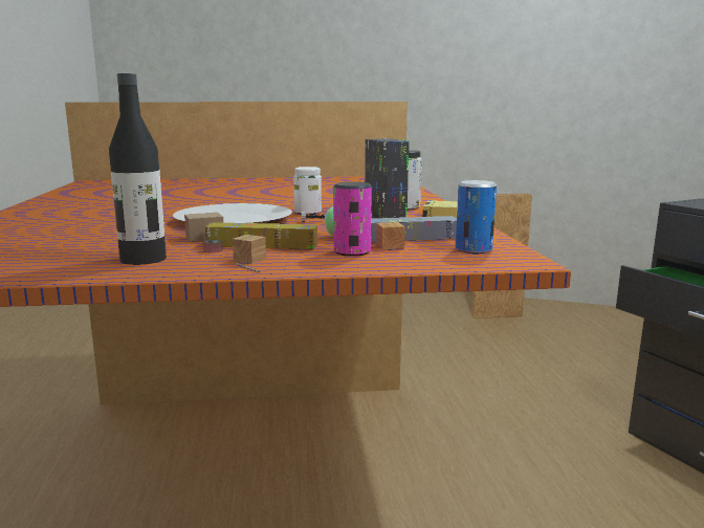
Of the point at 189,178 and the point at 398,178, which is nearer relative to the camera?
the point at 398,178

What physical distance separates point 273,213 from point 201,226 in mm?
278

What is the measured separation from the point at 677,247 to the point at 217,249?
4.867 ft

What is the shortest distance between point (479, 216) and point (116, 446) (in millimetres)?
1569

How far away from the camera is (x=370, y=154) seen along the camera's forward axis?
136.5cm

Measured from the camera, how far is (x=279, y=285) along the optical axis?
36.47 inches

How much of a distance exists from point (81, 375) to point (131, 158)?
1.914 meters

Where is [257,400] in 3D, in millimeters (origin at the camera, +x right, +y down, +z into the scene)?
(-368, 531, 2367)

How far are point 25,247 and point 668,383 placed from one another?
187.9 cm

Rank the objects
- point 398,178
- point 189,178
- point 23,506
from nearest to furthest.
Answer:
point 398,178
point 23,506
point 189,178

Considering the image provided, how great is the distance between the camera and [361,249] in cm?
106.2

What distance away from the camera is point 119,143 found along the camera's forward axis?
3.146 ft

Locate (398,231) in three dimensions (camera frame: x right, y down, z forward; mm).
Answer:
(84, -60, 1107)

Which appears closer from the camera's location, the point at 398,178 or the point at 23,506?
the point at 398,178

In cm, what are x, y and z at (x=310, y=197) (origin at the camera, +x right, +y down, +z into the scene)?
(-9.7, -15.6, 143.9)

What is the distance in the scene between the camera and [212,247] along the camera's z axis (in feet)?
3.549

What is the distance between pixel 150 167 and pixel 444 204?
70.8 cm

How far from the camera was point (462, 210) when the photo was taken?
1075mm

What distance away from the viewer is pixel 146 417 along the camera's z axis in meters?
2.233

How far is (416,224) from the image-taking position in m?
1.179

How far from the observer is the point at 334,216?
1.063 metres

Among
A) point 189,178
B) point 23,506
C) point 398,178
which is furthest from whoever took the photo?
point 189,178
